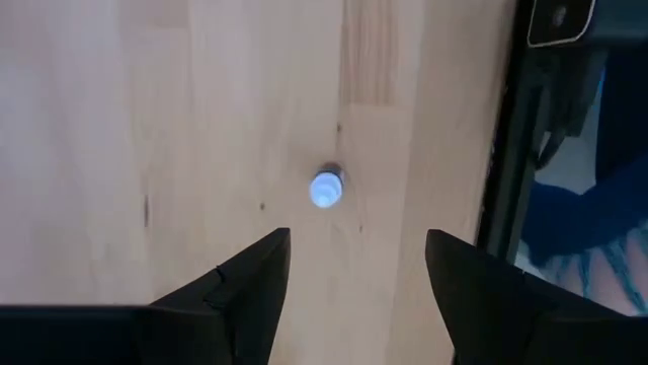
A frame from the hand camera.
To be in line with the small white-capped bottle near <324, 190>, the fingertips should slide 0.5 inches left.
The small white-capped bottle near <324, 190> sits 7.1 inches from the camera.
